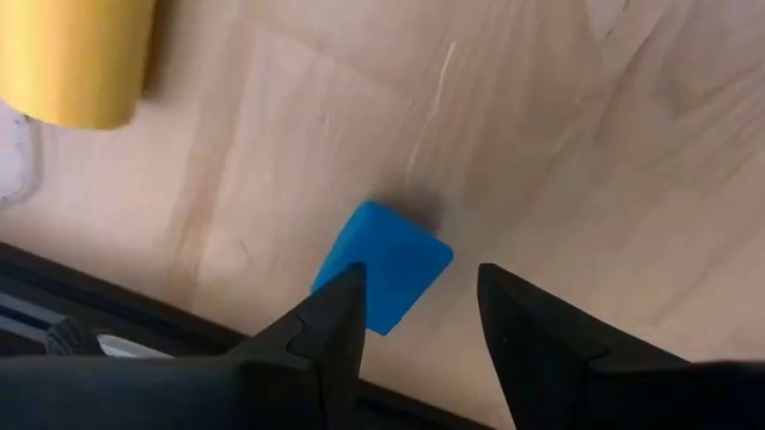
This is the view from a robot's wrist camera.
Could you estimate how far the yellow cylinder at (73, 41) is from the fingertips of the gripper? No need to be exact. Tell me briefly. Measured from the fingertips, the yellow cylinder at (73, 41) is 0.10 meters away.
